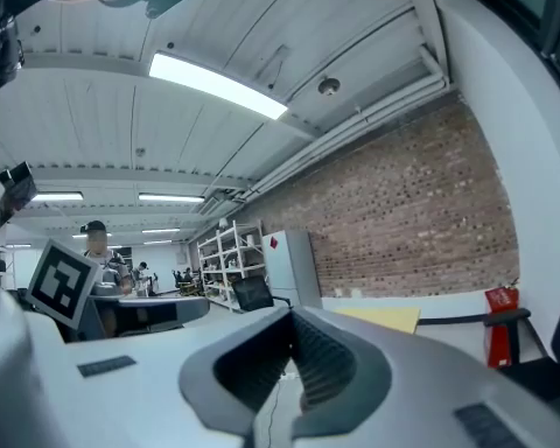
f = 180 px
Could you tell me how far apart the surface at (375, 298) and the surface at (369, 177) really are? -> 154 cm
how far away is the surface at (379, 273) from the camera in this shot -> 195 cm
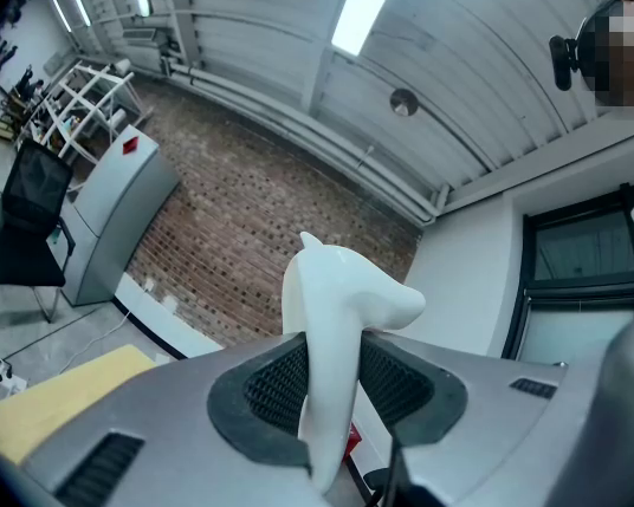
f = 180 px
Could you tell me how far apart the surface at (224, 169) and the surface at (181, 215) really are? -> 60 cm
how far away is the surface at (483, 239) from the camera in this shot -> 109 cm
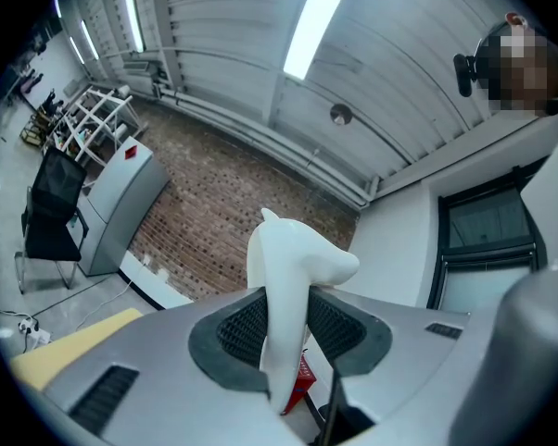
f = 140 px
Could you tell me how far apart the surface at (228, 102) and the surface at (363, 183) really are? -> 238 cm
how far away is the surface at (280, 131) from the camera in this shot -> 181 cm
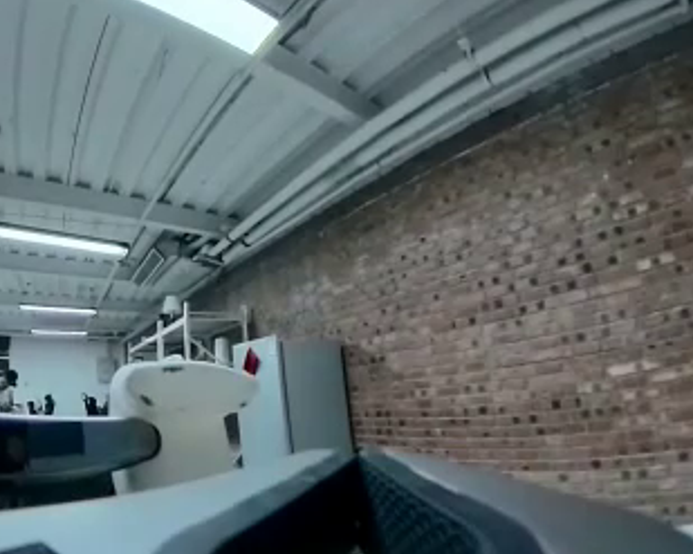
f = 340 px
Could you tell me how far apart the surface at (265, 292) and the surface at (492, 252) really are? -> 203 cm
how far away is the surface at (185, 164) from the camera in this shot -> 233 cm
